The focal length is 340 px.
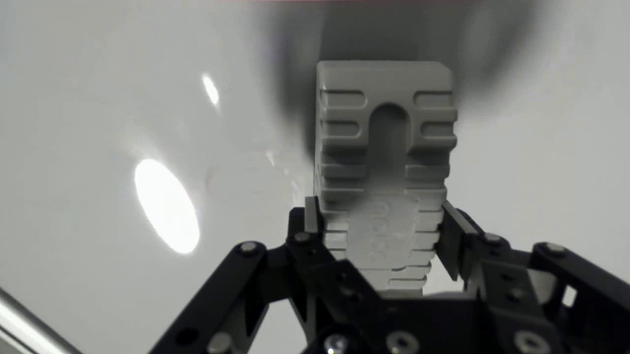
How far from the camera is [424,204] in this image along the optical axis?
149 millimetres

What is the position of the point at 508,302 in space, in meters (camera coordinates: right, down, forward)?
(0.050, 0.032, 0.085)

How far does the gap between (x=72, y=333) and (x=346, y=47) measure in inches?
9.71

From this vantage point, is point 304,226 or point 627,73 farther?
point 627,73

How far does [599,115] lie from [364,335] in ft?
0.75

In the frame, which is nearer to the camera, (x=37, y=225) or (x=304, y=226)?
(x=304, y=226)

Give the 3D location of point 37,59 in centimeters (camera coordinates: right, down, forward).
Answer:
(-11.9, -5.1, 14.8)

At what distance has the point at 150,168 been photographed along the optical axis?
0.18 m

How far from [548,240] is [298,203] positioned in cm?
19.1

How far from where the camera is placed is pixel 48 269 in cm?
19.5

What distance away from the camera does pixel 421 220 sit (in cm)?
15.1

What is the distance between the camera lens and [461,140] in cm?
20.1

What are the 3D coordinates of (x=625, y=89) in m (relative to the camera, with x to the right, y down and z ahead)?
(0.191, -0.053, 0.205)

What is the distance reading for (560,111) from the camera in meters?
0.20

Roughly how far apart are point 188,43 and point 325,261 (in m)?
0.12

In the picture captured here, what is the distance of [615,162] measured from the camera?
0.745ft

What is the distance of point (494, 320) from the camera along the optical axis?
7.8cm

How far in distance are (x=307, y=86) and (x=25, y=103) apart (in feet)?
0.43

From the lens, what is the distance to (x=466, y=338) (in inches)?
3.21

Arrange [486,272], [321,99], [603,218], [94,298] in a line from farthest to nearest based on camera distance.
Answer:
[603,218] → [94,298] → [321,99] → [486,272]

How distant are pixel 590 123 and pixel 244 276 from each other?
0.23 metres

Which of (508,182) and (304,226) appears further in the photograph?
(508,182)

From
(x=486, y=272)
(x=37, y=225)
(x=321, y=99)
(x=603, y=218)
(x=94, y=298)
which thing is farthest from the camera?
(x=603, y=218)
